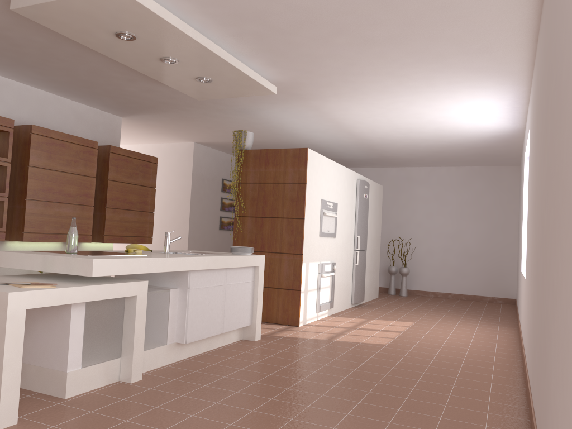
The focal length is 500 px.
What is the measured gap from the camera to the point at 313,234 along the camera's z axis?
5.82 m

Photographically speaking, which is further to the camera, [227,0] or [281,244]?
[281,244]

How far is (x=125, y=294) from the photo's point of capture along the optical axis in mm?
3080

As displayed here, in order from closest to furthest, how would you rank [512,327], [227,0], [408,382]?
[227,0]
[408,382]
[512,327]

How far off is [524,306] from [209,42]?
3.75 m

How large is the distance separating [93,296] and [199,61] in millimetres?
2095

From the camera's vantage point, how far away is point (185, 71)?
4.25 meters

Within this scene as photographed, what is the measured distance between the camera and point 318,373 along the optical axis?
361 centimetres

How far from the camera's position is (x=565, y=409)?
1345 mm

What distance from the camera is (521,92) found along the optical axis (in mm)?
4797

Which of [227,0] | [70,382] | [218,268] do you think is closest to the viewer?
[70,382]

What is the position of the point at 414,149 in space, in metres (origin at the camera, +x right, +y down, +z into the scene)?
(2.07, -1.04, 7.98)

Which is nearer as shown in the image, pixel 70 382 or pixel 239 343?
pixel 70 382

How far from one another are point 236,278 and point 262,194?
1660mm

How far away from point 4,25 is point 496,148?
21.6 ft

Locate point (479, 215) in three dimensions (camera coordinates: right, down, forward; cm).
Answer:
(359, 2, 920)

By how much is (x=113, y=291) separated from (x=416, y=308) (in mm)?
5659

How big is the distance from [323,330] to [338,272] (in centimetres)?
152

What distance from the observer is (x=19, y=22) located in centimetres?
374

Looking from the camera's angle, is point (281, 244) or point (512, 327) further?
point (512, 327)

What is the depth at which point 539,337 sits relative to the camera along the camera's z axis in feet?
8.02

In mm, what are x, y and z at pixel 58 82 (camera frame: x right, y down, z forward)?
(-2409, -1402, 5256)

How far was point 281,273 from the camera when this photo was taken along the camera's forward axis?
5.61 m
